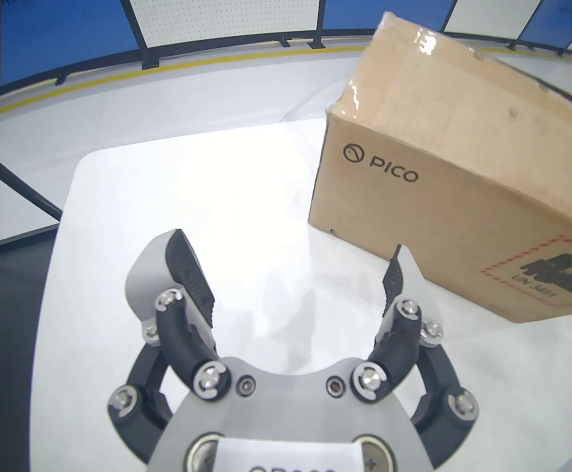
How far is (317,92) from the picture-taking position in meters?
1.571

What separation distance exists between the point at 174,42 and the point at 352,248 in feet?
7.509

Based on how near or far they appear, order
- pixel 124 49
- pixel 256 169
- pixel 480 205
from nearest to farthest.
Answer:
pixel 480 205 < pixel 256 169 < pixel 124 49

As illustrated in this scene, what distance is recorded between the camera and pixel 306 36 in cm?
186.7

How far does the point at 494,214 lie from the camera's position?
160 mm

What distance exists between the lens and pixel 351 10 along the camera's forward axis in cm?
176.4

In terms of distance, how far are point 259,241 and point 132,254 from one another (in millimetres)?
169

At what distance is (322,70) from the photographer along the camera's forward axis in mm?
1725

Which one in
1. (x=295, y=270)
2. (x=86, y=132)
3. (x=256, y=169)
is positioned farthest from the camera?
(x=86, y=132)

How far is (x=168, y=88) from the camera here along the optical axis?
1.503m

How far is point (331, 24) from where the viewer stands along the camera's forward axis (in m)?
1.826

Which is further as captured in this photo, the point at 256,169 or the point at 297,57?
the point at 297,57

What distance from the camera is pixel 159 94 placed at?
1468mm

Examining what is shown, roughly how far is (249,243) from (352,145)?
0.591 ft

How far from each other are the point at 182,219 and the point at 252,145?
180 mm

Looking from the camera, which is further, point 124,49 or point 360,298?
point 124,49

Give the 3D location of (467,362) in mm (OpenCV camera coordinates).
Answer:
(202, 145, 230)

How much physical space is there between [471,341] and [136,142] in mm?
1665

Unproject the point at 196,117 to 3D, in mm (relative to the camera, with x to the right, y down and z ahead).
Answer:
(-621, -780, 1366)

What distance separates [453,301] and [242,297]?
266 mm

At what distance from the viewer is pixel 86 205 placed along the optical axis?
0.304 m

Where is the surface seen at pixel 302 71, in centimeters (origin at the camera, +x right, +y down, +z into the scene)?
(9.0, -135.2, 170.1)
